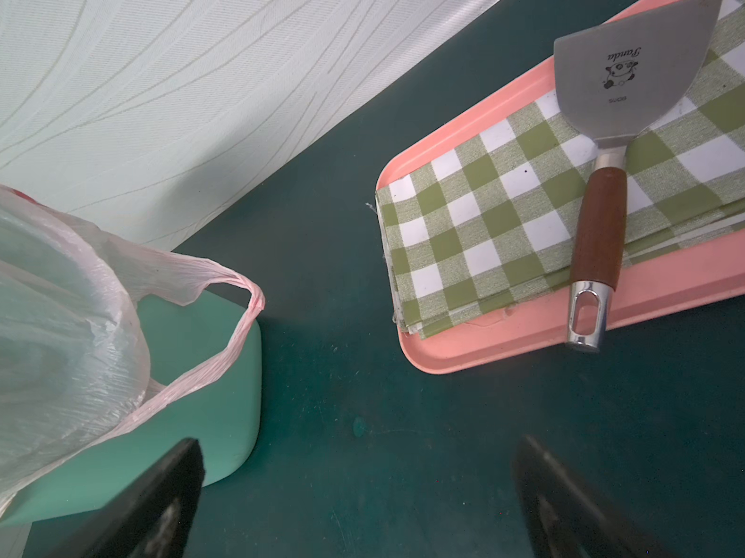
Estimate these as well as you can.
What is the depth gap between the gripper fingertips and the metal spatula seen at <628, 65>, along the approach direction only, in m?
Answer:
That'd be 0.204 metres.
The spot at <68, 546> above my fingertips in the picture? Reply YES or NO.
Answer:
NO.
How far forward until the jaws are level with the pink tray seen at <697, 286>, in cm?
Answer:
9.3 centimetres.
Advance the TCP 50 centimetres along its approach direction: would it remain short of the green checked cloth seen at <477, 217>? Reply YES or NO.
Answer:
NO
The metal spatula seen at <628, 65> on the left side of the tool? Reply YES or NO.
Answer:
NO
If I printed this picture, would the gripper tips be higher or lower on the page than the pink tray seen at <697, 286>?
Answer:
In the picture, the gripper tips appear lower than the pink tray seen at <697, 286>.
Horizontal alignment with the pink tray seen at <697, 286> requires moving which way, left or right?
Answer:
Confirmed: right.
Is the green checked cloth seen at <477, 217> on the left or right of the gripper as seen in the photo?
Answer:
Right, that's it.
